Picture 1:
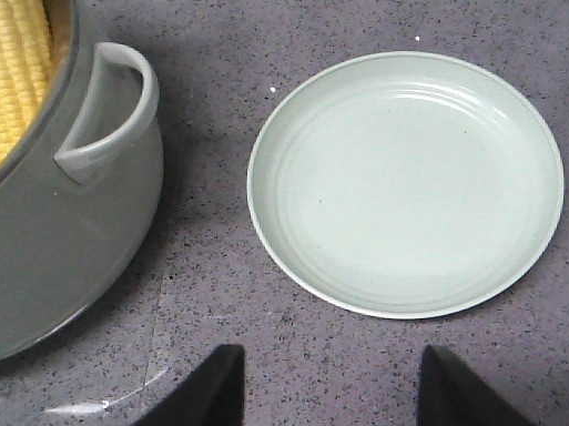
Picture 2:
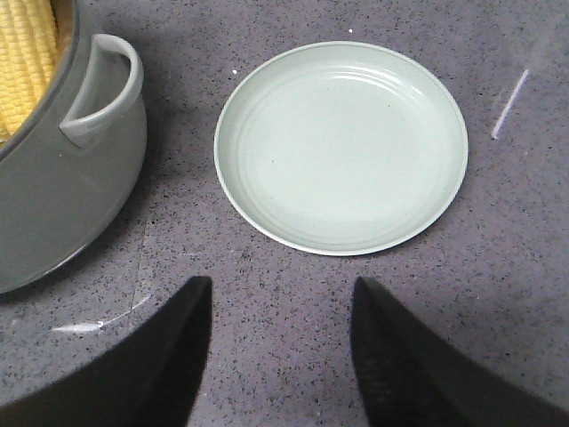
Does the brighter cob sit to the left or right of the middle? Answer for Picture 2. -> Left.
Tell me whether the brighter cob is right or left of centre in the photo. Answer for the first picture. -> Left.
